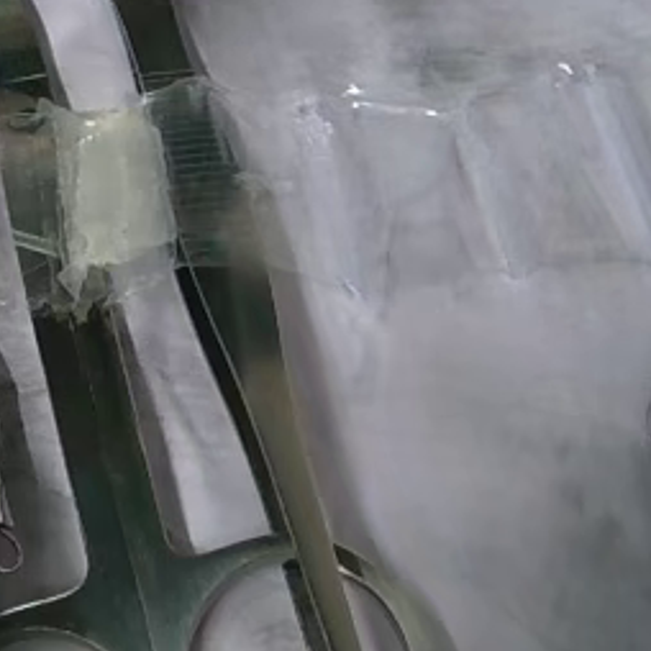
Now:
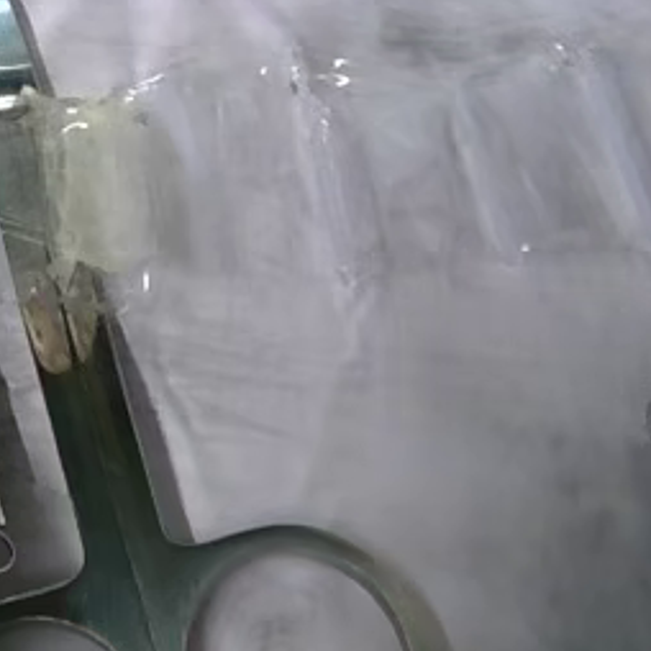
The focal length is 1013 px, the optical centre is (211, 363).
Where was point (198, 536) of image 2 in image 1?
[200, 546]
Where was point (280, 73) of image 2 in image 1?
[288, 91]
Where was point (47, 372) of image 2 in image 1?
[54, 378]
